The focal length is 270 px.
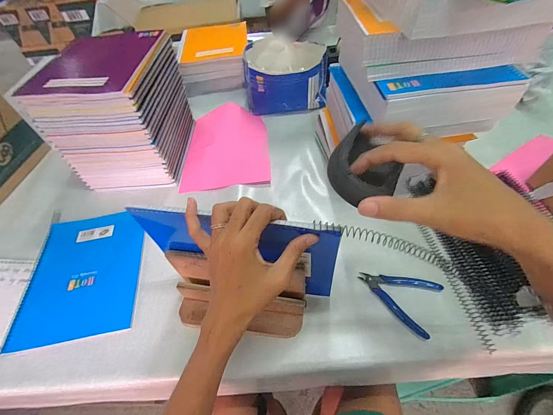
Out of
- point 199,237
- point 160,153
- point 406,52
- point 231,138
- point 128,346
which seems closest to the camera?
point 199,237

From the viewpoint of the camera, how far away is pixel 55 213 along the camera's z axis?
1.886 feet

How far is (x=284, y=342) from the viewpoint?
0.401 m

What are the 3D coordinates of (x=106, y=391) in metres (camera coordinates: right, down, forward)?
(-0.248, 0.268, 0.389)

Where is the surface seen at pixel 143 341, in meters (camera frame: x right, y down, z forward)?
(-0.210, 0.210, 0.420)

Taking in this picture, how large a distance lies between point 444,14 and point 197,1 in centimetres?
109.1

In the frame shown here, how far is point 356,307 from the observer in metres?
0.426

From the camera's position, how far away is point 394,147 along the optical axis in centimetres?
22.8

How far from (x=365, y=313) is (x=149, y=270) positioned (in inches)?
15.01

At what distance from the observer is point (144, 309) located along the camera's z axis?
44.8cm

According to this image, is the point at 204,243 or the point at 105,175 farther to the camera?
the point at 105,175

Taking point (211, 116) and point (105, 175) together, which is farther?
point (211, 116)

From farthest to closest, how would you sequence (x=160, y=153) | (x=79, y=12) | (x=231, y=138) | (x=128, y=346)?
(x=79, y=12), (x=231, y=138), (x=160, y=153), (x=128, y=346)

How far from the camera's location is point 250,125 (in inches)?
26.56

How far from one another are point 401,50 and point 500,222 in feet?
0.926

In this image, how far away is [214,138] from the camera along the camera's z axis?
2.194ft

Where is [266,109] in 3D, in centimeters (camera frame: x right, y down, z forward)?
(-2.6, -26.4, 72.2)

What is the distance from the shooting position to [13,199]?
0.606 metres

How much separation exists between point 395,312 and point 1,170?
849 millimetres

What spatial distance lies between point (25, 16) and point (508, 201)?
2.659 metres

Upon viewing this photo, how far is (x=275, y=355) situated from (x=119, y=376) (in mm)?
234

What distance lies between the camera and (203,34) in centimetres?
80.3

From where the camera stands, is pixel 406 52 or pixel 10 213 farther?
pixel 10 213
